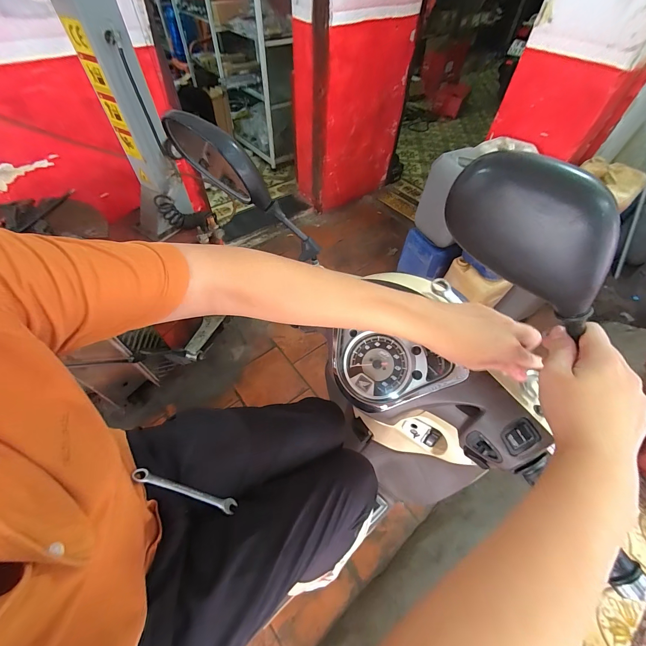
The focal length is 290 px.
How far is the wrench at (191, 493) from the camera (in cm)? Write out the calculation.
Edge pixels: (133, 471), (235, 508)
Actual size across the line of sight ~ 15.7 cm
Size in pixels = sqrt((235 - 133)**2 + (508 - 471)**2) = 109 px
Depth = focal length * actual size / size in pixels = 290 * 15.7 / 109 = 41.8 cm
